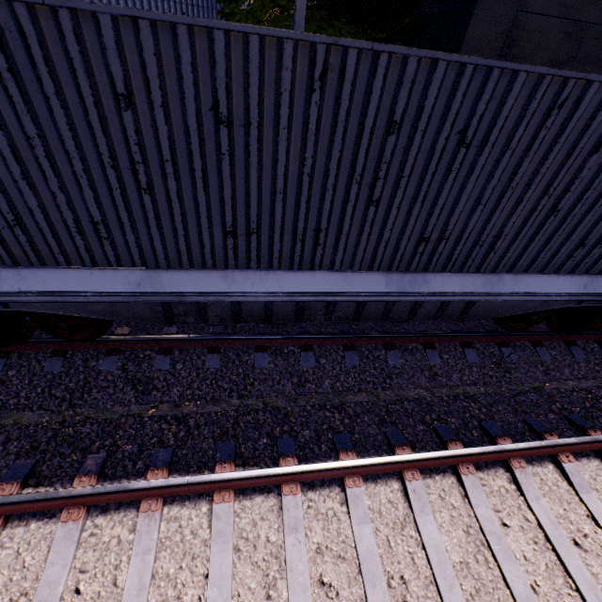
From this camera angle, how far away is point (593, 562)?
11.2 ft

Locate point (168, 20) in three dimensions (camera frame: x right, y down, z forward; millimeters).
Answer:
(-1020, -2166, 2322)

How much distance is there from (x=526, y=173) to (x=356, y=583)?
4909mm

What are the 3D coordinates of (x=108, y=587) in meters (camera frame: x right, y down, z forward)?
(-1.83, 2.73, 2.87)

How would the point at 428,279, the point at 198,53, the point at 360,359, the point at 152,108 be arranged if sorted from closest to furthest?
1. the point at 198,53
2. the point at 152,108
3. the point at 428,279
4. the point at 360,359

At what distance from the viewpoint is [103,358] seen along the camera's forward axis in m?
4.66

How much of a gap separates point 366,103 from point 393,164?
699 mm

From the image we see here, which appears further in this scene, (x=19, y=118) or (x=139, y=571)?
(x=139, y=571)

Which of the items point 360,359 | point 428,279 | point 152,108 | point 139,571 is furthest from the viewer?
point 360,359

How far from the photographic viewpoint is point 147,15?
2291mm

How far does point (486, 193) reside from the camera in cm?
365

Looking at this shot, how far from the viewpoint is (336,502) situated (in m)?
3.58

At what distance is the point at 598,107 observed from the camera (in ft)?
10.4

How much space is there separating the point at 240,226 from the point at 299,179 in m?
0.88

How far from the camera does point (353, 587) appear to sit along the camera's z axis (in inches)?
120

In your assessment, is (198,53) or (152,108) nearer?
(198,53)

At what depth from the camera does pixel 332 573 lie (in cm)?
311

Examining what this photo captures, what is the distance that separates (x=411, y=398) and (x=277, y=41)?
487 cm

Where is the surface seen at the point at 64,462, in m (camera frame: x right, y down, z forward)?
(-2.84, 1.94, 3.62)

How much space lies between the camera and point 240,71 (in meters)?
2.62

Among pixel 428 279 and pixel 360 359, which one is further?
pixel 360 359

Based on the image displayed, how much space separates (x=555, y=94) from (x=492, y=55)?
4.95 m

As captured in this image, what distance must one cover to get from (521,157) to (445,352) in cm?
338
